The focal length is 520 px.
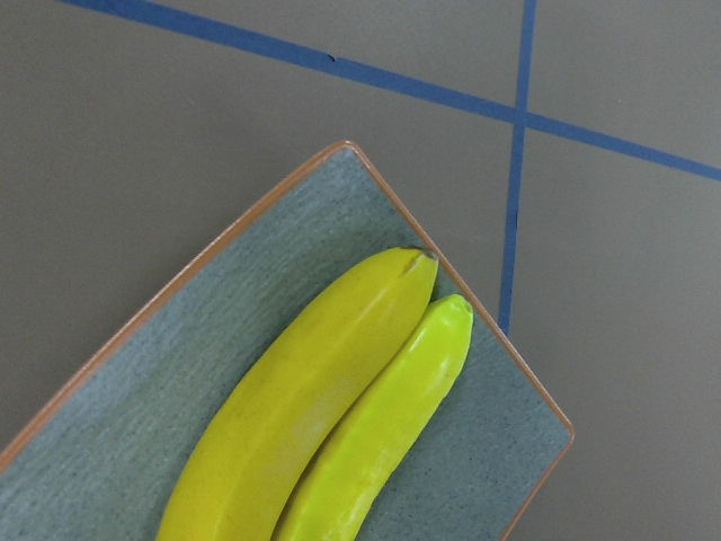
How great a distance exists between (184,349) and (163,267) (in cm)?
6.0

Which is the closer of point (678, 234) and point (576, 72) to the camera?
point (576, 72)

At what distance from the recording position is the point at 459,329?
0.228 m

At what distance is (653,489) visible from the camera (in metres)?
0.433

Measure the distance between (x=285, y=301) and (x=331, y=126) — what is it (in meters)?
0.107

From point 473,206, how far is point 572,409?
0.172 metres

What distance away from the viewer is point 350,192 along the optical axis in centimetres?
21.4

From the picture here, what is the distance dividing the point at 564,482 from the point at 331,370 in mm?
269

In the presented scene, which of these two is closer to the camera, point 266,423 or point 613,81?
point 266,423

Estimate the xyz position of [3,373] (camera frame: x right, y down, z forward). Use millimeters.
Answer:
(-147, 42, 214)

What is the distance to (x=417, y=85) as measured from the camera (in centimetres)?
30.2

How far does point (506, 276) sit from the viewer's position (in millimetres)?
342

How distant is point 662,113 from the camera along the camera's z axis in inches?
16.19

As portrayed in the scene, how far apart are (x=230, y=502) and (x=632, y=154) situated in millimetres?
371

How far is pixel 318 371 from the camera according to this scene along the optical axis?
19.4 centimetres

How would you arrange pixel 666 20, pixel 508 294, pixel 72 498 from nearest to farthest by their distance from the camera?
pixel 72 498
pixel 508 294
pixel 666 20

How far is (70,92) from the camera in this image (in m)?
0.220

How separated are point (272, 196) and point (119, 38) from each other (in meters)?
0.107

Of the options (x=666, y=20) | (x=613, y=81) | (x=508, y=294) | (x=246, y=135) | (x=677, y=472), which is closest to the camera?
(x=246, y=135)

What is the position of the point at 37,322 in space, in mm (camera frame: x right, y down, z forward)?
(-136, 21, 219)

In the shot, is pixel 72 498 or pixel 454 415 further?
pixel 454 415

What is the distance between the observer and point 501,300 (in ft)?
1.122

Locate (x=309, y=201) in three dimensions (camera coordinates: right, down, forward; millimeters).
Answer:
(-20, -28, 207)
